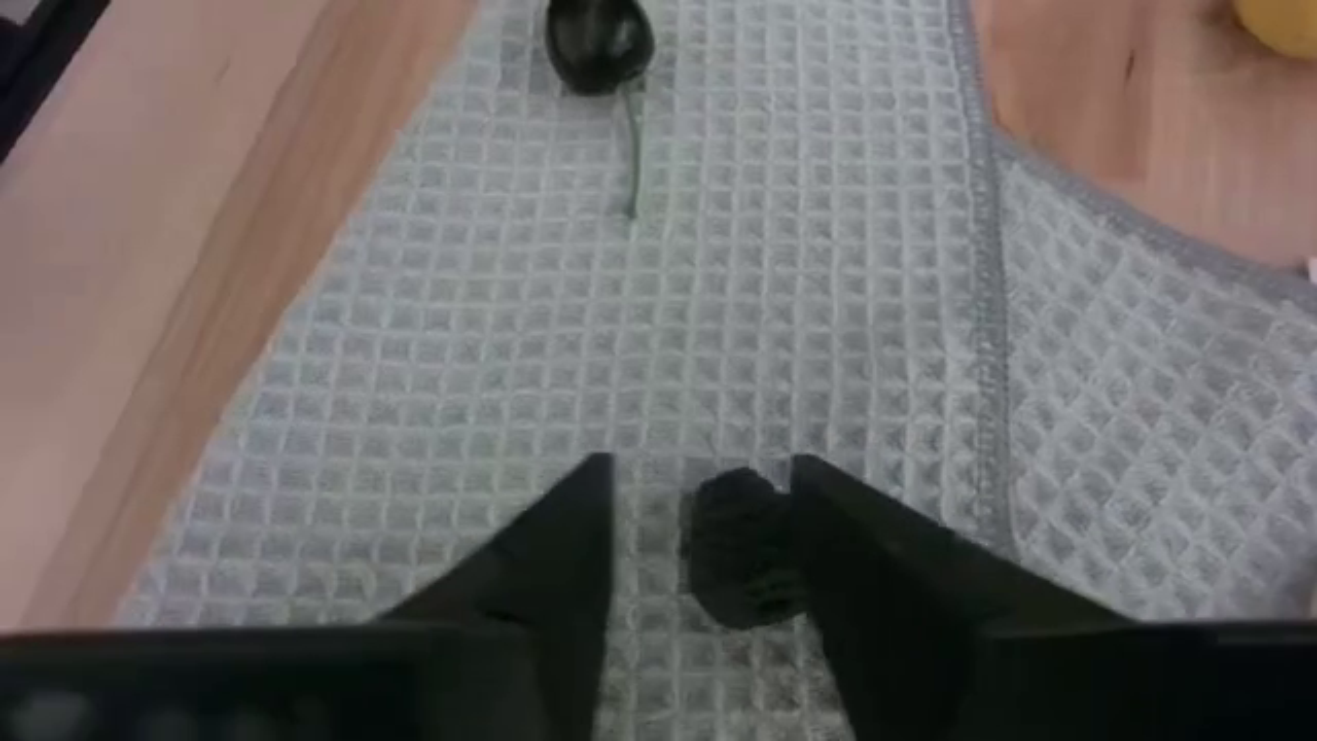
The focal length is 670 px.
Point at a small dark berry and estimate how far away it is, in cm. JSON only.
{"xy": [743, 546], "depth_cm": 10.9}
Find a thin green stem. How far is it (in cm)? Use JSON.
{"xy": [636, 167], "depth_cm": 14.9}
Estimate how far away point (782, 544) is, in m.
0.11
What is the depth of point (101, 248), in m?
0.16
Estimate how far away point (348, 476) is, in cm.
12.8
